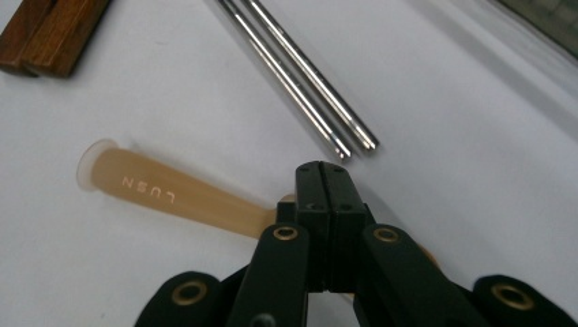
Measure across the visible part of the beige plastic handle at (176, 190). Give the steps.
Real span ≈ 1.7 cm
Edge pixels: (170, 212), (182, 171)
Span in the image = √((182 - 170)² + (212 - 171)²) = 43 px
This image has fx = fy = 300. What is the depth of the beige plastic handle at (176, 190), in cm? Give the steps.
Distance from the camera = focal length × real span / span in the image = 300 × 1.7 / 43 = 11.9 cm
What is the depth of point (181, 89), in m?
0.13
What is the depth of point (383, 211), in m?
0.12
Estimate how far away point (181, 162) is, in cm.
12.1
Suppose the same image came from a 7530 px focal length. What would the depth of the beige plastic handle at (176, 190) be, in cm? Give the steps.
Distance from the camera = focal length × real span / span in the image = 7530 × 1.7 / 43 = 297.7 cm
